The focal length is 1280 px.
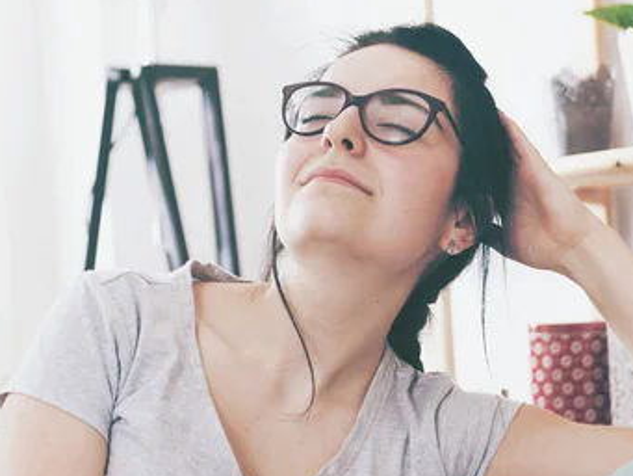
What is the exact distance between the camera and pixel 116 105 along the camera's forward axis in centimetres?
291

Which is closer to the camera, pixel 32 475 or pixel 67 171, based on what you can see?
pixel 32 475

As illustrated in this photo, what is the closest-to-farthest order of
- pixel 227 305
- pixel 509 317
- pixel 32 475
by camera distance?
1. pixel 32 475
2. pixel 227 305
3. pixel 509 317

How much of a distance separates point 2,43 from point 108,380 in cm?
209

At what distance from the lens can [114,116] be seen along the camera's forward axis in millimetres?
2777

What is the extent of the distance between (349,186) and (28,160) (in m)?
2.06

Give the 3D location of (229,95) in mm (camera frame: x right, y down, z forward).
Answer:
(-215, -349, 3141)

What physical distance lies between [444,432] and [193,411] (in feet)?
0.87

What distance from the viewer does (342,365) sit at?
1.33 meters

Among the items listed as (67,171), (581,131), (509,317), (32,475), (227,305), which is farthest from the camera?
(67,171)

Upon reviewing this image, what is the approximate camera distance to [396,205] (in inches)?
49.9

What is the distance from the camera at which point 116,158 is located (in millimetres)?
2982

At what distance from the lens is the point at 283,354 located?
1298mm

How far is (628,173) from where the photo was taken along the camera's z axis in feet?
6.30

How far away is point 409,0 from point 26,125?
3.48 ft

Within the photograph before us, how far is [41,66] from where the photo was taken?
320 centimetres

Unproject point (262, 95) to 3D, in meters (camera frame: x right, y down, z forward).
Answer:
(-0.13, -0.35, 3.12)

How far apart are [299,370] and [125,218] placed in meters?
1.74

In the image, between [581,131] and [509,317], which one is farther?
[509,317]

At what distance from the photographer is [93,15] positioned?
3035 mm

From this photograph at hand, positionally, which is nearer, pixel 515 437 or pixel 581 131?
pixel 515 437

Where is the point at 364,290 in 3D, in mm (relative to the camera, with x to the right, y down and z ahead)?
(49, 54, 1306)

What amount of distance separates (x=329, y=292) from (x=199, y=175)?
1824mm
